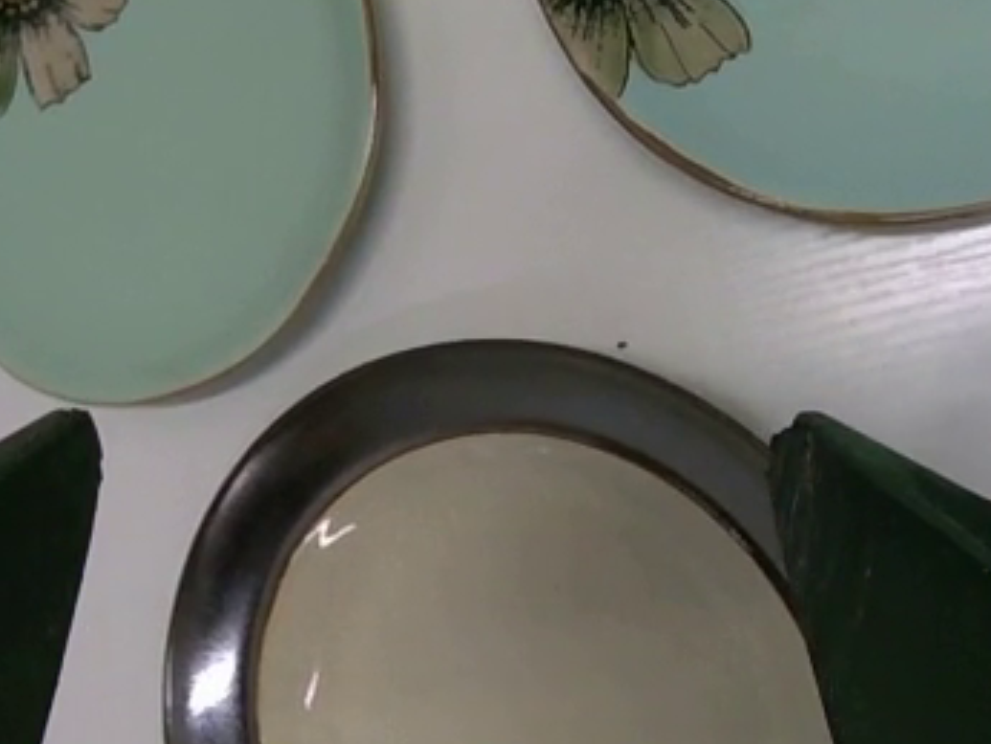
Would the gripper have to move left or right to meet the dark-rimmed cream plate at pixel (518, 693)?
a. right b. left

a. right

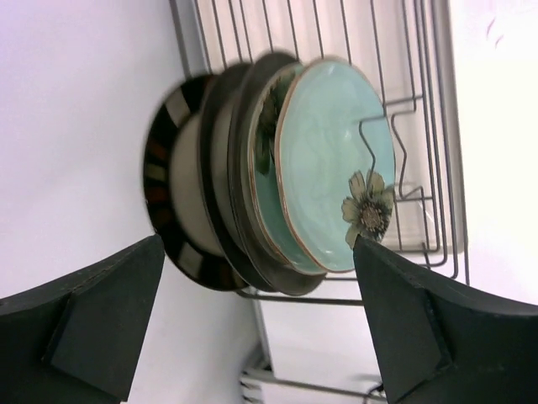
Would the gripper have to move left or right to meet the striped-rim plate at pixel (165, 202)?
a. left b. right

a. left

